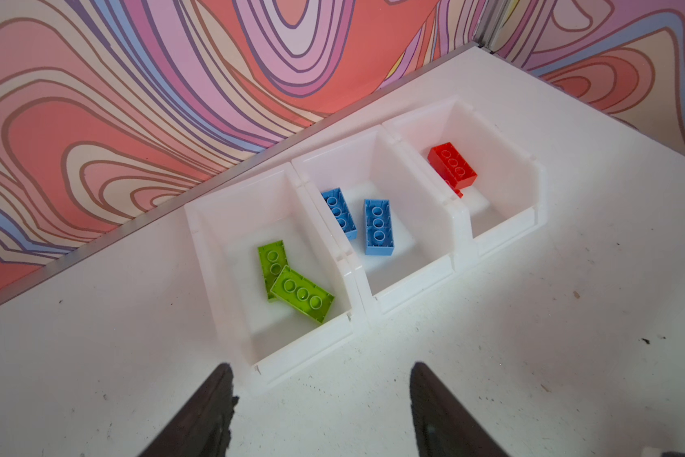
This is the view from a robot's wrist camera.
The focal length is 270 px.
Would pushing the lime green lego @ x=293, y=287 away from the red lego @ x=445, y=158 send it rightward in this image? no
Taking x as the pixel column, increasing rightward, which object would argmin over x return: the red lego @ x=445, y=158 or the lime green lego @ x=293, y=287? the lime green lego
